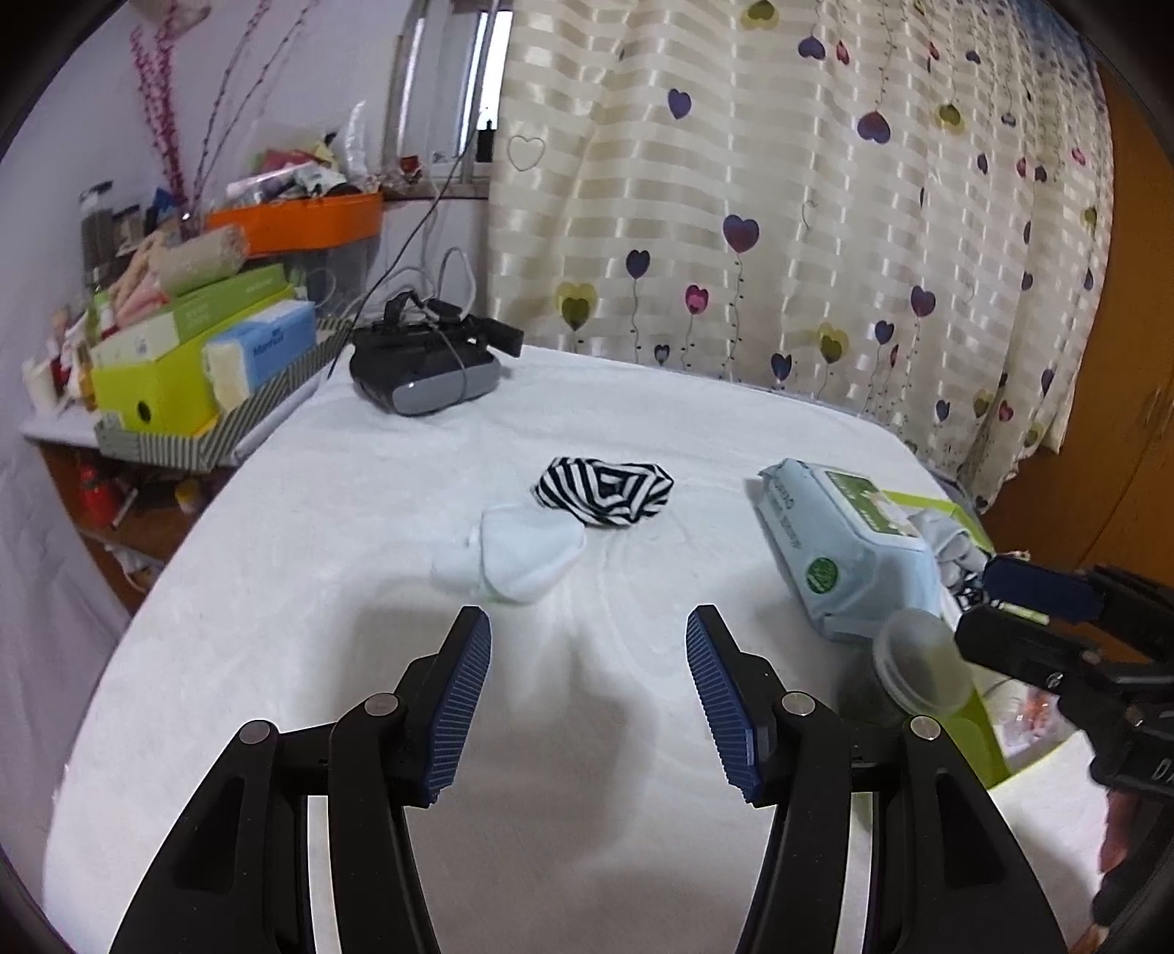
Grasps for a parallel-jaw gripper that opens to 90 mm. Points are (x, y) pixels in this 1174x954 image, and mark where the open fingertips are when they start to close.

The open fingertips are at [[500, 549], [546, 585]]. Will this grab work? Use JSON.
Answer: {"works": false, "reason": "too_narrow"}

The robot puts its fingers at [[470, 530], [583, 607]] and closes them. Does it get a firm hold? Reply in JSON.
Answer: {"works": true}

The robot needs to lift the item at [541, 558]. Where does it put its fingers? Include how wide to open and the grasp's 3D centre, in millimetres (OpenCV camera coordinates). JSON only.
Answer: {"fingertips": [[465, 534], [552, 625]], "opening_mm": 80, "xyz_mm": [-45, 43, 246]}

